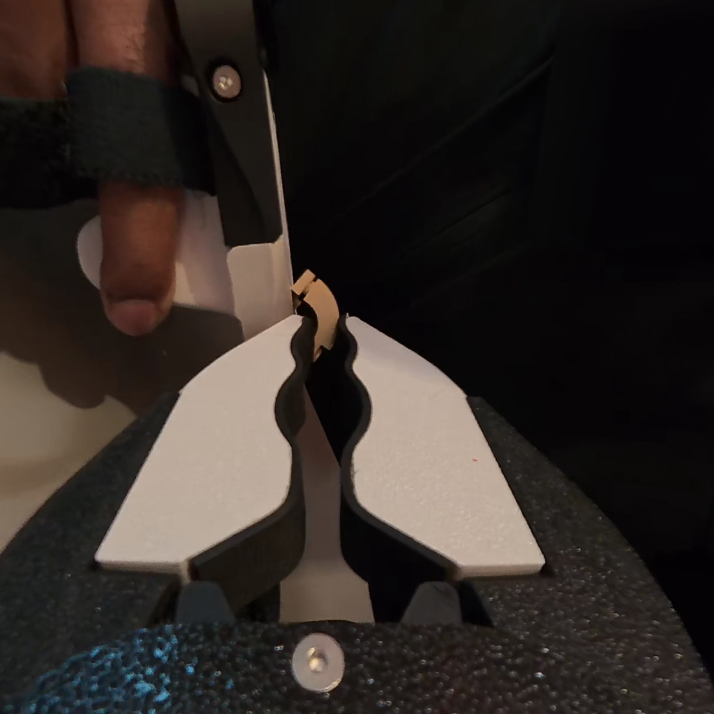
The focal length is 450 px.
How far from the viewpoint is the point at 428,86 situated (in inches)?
9.01

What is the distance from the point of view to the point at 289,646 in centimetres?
5.0

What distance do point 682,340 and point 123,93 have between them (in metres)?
0.237

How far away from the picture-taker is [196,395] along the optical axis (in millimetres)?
91

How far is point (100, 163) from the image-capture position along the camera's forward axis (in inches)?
3.70

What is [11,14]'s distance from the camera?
87mm

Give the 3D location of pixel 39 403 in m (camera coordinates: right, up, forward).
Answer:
(-0.109, -0.016, 0.144)

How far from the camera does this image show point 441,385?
0.327 ft

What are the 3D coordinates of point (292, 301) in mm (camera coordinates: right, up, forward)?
(-21, 17, 137)

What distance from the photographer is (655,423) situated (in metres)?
0.225

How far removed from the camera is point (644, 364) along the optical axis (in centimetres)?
22.2

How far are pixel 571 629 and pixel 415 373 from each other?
56 mm

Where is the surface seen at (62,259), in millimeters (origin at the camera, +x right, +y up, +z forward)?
(-118, 39, 169)

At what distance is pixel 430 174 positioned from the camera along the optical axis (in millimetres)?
235

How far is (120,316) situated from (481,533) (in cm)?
10.4
